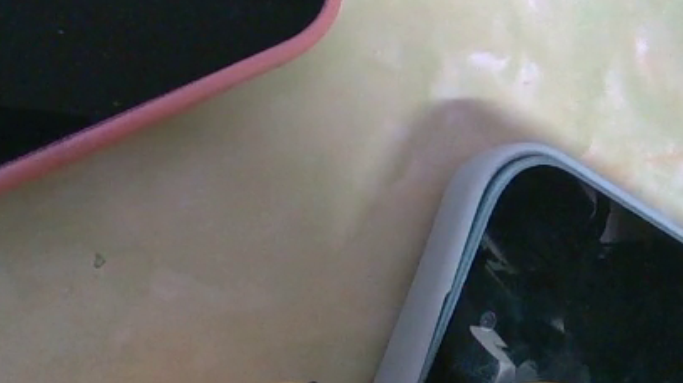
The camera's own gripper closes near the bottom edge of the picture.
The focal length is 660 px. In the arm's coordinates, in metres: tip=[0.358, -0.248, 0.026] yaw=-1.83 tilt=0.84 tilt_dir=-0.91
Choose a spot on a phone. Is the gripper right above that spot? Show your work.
Phone: at (677, 353)
Spot straight below the gripper: (395, 368)
Offset right in the image: about 0.065 m
Offset up in the image: about -0.002 m
Image right, in the arm's axes = (cos(yaw), sin(yaw)) = (cos(-1.83), sin(-1.83)) = (-0.256, -0.967)
Image up, in the arm's axes = (-sin(yaw), cos(yaw)) = (0.967, -0.256)
Move = offset right * image right + offset up * image up = 0.065 * (-0.256, -0.967) + (-0.002) * (0.967, -0.256) = (-0.019, -0.062) m
New position = tip + move = (0.358, -0.248) + (-0.019, -0.062) = (0.339, -0.310) m
Length of the move = sqrt((-0.019)^2 + (-0.062)^2) = 0.065 m
Lined up (within 0.02 m)? 0.065 >= 0.02, so no
